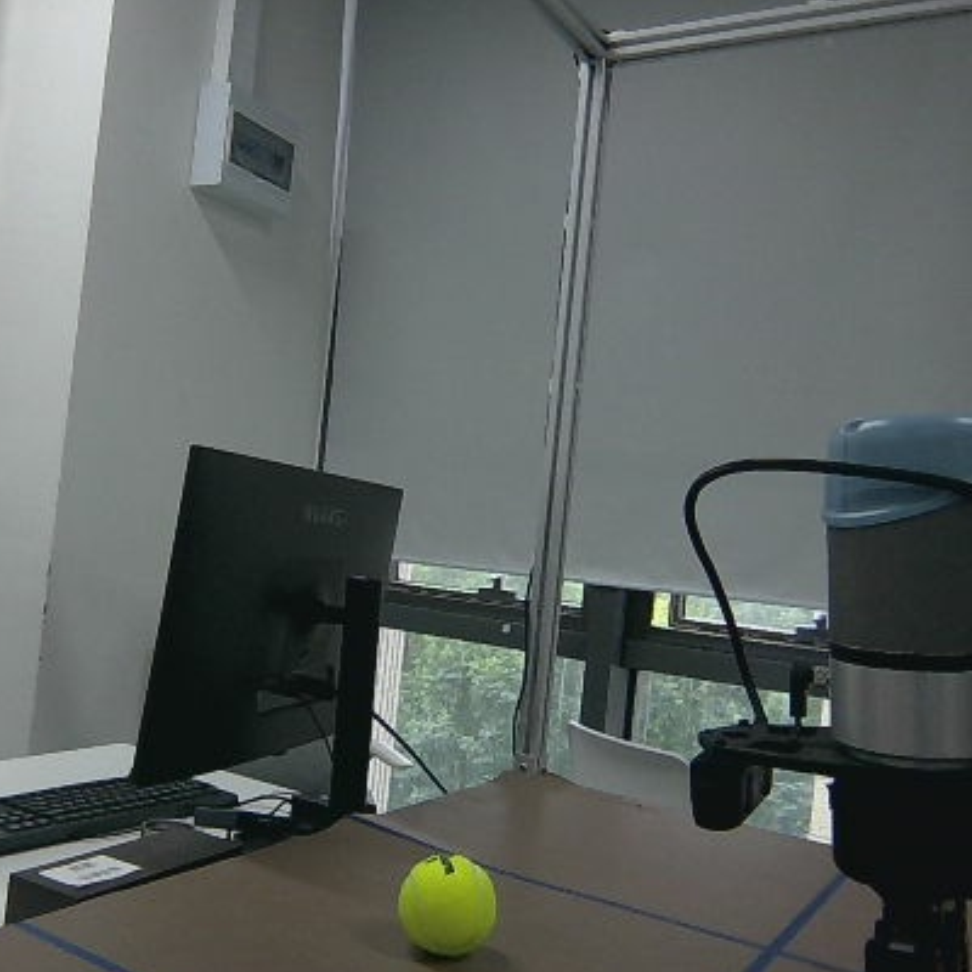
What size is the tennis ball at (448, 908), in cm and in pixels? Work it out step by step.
Actual size ≈ 6.6 cm
Opposite edges: (448, 854), (448, 956)
Size in pixels = 956 - 854 = 102 px
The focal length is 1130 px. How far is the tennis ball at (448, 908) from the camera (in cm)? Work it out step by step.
Distance = focal length × actual size / size in pixels = 1130 × 6.6 / 102 = 73.1 cm
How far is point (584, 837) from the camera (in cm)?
112.4
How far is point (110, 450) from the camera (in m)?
2.440
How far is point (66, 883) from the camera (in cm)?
93.4
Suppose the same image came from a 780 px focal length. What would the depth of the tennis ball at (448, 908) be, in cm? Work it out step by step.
Distance = focal length × actual size / size in pixels = 780 × 6.6 / 102 = 50.5 cm
